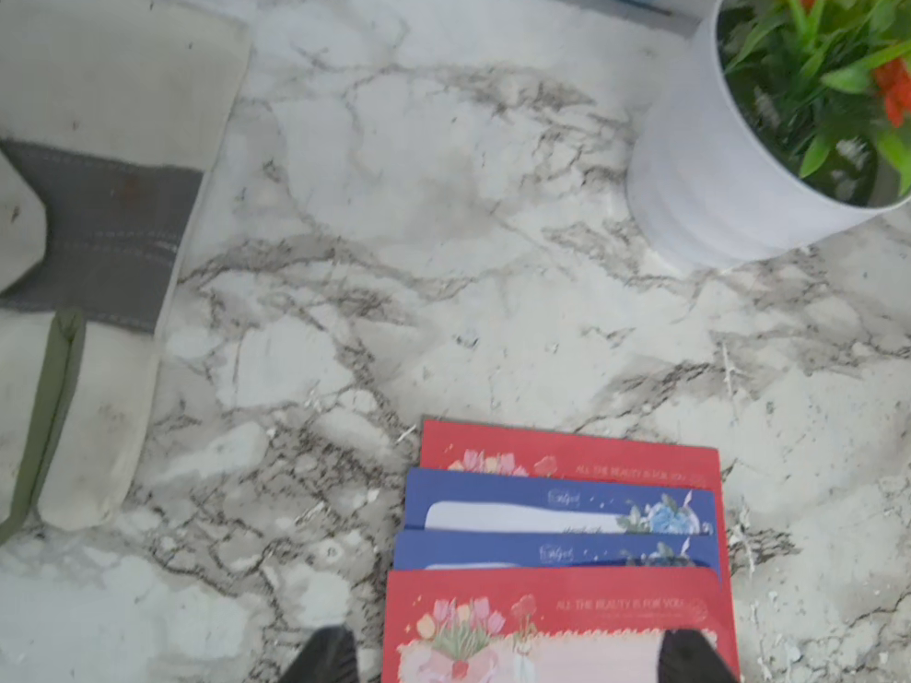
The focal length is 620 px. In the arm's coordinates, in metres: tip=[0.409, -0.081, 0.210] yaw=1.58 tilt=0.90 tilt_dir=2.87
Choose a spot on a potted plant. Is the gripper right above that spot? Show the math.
Potted plant: pixel (854, 54)
Where the gripper would land: (350, 600)
Gap right in the picture ≈ 0.155 m
Gap up in the picture ≈ 0.183 m
Picture right, in the arm's axes = (cos(yaw), sin(yaw)) = (cos(1.58), sin(1.58)) = (-0.009, 1.000)
Picture up, in the arm's axes = (-sin(yaw), cos(yaw)) = (-1.000, -0.009)
Move = gap right × picture right + gap up × picture up = 0.155 × (-0.009, 1.000) + 0.183 × (-1.000, -0.009) = (-0.184, 0.153) m
New position = tip + move = (0.409, -0.081) + (-0.184, 0.153) = (0.225, 0.072) m
Distance to move = √((-0.184)² + 0.153²) = 0.239 m
Lined up (within 0.02 m)? 0.239 ≥ 0.02, so no
